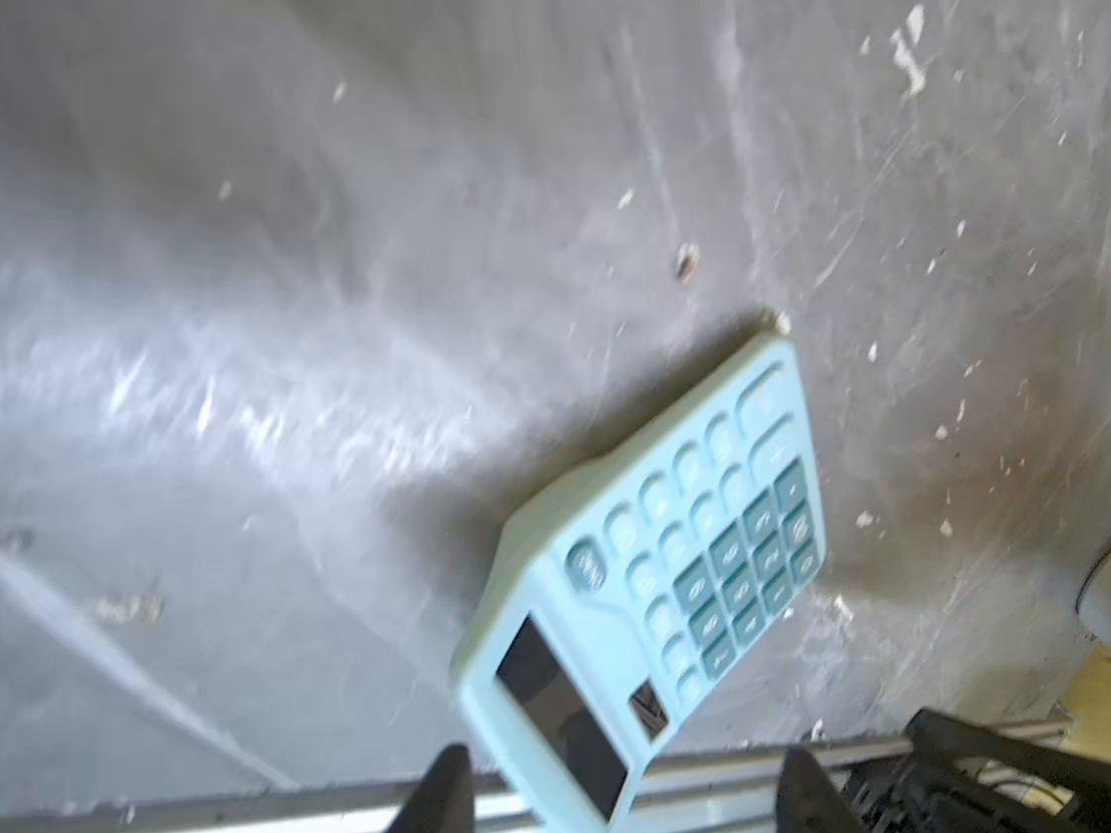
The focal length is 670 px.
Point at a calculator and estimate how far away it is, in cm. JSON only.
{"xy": [659, 555], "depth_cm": 21.4}
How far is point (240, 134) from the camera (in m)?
0.132
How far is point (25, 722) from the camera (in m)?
0.157
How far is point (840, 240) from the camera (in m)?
0.230
